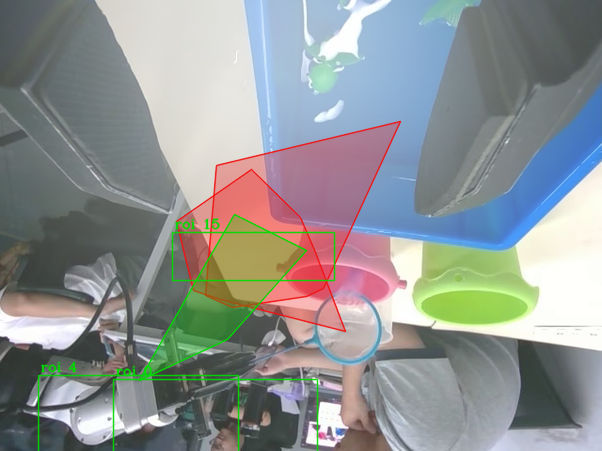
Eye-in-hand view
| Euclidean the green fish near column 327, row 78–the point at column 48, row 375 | 38.7 cm |
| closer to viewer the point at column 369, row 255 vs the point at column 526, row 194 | the point at column 526, row 194 |
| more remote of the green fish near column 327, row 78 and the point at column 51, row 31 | the green fish near column 327, row 78 |
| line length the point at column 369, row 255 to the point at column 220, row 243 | 28.7 cm |
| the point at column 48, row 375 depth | 36.5 cm |
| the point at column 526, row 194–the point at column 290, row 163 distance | 17.6 cm |
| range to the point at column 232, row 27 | 25.3 cm |
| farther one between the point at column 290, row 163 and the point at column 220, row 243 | the point at column 220, row 243 |
